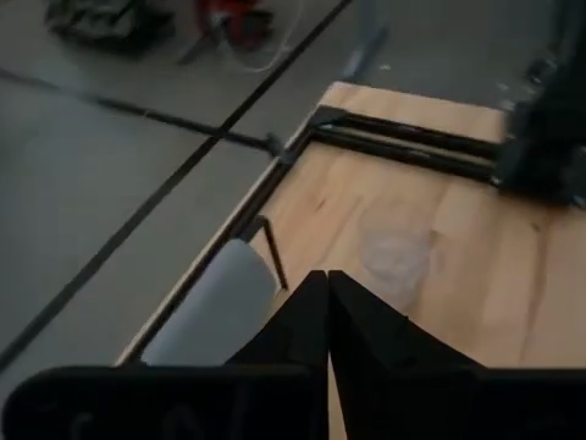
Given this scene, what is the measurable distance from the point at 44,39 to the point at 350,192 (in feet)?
13.103

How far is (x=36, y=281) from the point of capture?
177.7cm

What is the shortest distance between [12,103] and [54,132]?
25.28 inches

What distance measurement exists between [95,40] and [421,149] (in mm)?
3545

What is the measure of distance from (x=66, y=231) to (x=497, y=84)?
247.8 centimetres

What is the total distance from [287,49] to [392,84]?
88.4cm

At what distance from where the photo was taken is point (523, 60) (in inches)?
94.04

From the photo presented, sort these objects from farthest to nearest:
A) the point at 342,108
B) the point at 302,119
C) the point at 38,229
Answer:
the point at 302,119, the point at 38,229, the point at 342,108

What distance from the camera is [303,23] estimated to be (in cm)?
308.2

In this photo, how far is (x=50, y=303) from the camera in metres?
1.691

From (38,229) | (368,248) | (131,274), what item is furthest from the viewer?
(38,229)

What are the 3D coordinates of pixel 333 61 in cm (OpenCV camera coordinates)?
(27.8, -106.8, 267.1)

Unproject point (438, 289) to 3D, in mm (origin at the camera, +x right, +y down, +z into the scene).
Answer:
(184, 87, 495)

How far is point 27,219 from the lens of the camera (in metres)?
2.051

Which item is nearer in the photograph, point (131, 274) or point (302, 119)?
point (131, 274)

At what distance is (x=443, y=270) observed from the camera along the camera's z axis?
20.10 inches

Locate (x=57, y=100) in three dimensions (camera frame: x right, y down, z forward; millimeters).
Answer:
(-1672, -848, 2809)

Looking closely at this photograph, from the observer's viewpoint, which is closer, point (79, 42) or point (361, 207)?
point (361, 207)

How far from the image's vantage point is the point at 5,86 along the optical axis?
3.032m

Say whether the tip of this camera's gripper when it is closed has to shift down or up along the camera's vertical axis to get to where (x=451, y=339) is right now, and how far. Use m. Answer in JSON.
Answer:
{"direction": "down", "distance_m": 0.118}

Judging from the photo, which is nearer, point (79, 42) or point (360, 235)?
point (360, 235)

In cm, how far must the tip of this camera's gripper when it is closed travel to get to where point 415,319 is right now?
40.2

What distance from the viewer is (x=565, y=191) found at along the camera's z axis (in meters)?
0.534

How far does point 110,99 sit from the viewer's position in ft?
8.937

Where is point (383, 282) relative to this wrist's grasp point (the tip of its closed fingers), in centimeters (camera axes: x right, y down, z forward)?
(10.6, 6.0, 39.4)

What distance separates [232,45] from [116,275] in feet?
6.592

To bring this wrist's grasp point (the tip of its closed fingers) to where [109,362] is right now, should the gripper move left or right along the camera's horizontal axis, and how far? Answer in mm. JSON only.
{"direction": "left", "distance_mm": 703}
